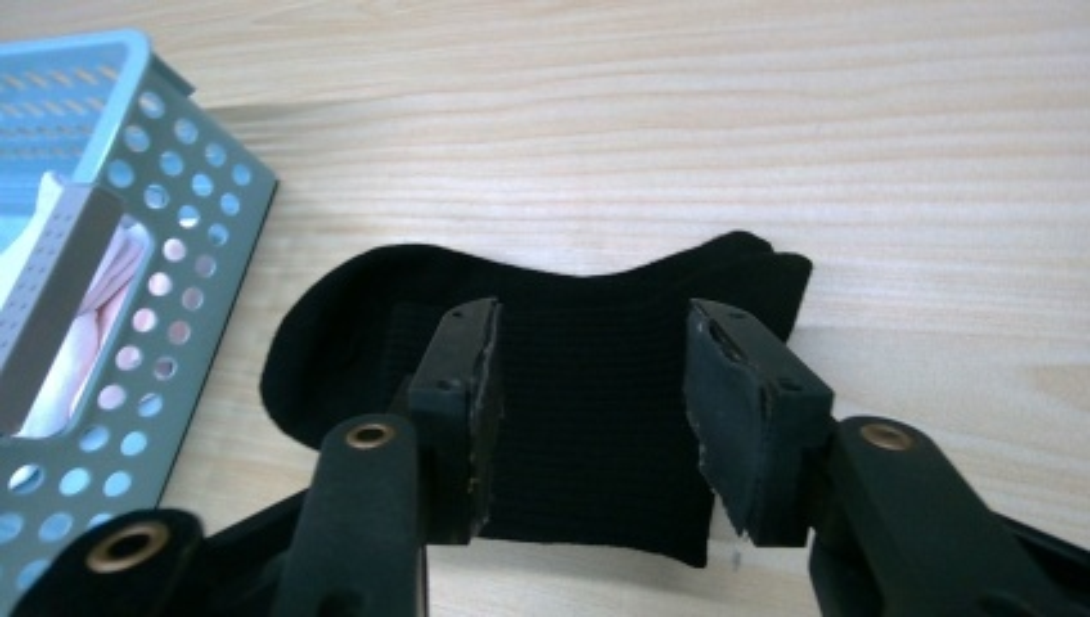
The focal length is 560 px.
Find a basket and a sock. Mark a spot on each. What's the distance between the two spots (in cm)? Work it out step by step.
Basket: pixel (104, 122), depth ≈ 18.8 cm
Sock: pixel (600, 482), depth ≈ 17.2 cm
Offset in the image plane ≈ 20.4 cm
Depth offset = 18.8 - 17.2 = 1.6 cm
Straight-line distance = sqrt(offset in the image plane^2 + depth offset^2) = sqrt(20.4^2 + 1.6^2) = 20.5 cm
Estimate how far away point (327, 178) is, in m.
0.27
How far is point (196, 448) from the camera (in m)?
0.23
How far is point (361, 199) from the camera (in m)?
0.26
